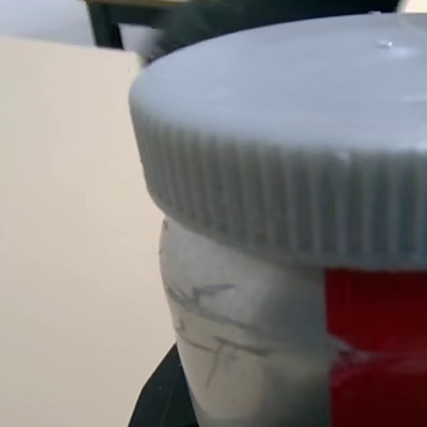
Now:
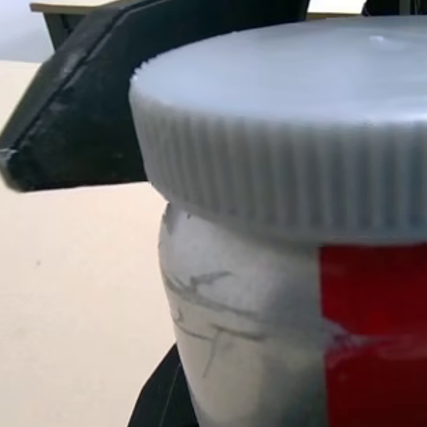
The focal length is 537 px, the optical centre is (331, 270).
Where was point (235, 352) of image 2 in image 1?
moved
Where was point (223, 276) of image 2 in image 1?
moved
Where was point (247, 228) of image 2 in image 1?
moved
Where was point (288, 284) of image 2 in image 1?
moved
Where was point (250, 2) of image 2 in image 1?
out of view
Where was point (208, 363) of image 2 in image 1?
on the gripper
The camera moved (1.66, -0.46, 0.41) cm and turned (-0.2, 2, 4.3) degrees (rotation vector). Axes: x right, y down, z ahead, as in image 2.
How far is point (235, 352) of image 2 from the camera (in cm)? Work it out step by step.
Match in image 1: it moved, so can't triangulate
Depth ≈ 6.8 cm
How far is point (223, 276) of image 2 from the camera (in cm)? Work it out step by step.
Match in image 1: it moved, so can't triangulate
Depth ≈ 6.5 cm
